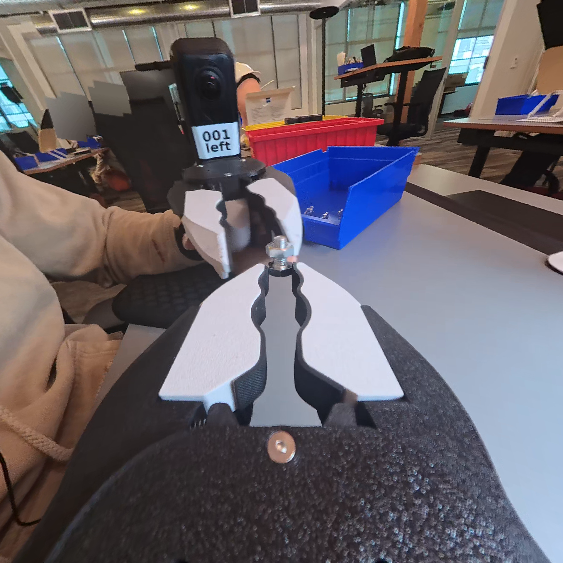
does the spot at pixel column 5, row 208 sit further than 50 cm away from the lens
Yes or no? No
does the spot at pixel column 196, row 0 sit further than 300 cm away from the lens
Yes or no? Yes
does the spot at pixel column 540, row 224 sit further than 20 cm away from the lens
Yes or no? Yes
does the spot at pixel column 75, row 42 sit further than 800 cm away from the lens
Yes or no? No
